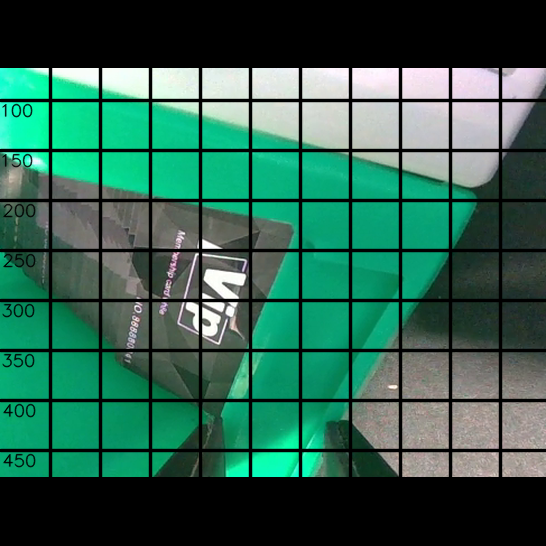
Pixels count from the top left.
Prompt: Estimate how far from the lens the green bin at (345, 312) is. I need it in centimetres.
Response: 7.9

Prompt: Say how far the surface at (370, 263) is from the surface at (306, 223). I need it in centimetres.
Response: 1.4

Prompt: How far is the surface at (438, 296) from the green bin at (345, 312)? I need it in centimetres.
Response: 3.7

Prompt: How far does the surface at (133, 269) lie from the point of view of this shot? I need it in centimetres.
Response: 13.6

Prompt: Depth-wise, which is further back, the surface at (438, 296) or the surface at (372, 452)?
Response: surface at (438, 296)

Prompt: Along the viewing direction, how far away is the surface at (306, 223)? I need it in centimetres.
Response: 6.6

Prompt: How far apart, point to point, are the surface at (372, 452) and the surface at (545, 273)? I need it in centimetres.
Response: 5.4

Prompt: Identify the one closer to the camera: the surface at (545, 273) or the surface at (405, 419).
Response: surface at (545, 273)

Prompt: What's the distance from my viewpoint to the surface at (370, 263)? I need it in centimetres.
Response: 7.3

